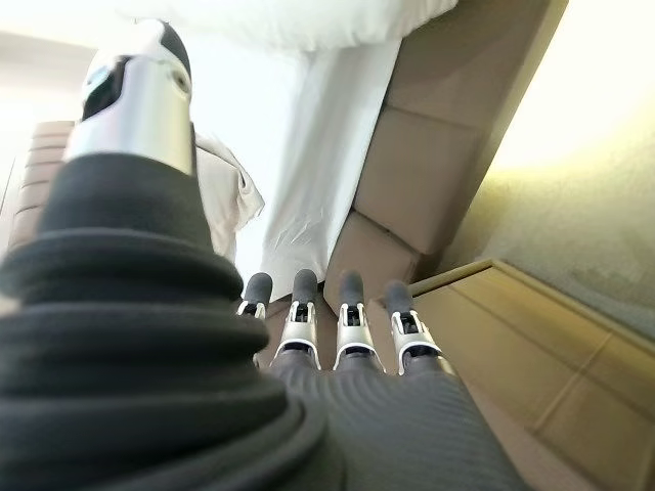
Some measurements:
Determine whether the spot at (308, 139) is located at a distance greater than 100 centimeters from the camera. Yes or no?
No
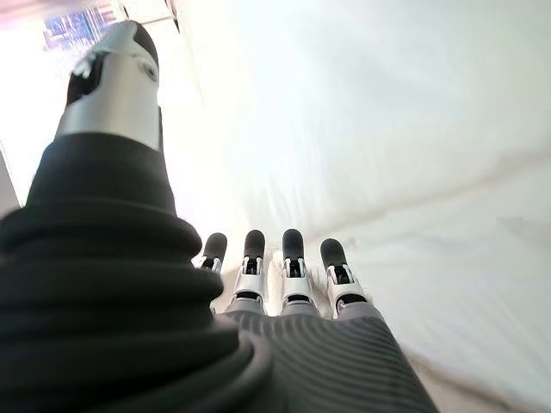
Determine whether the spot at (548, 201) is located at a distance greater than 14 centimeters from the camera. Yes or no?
Yes
